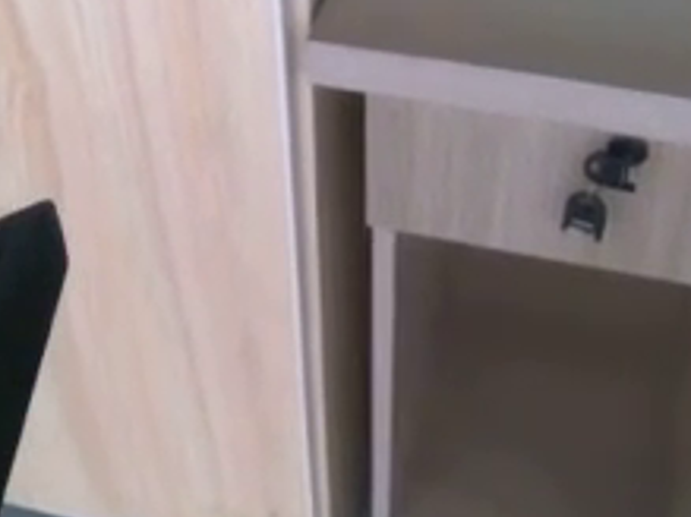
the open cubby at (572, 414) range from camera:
99.2 cm
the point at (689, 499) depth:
83.9 cm
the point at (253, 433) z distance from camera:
78.8 cm
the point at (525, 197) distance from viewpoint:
56.4 cm
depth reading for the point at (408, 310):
72.8 cm
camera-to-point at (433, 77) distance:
51.2 cm
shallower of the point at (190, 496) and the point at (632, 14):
The point at (632, 14)
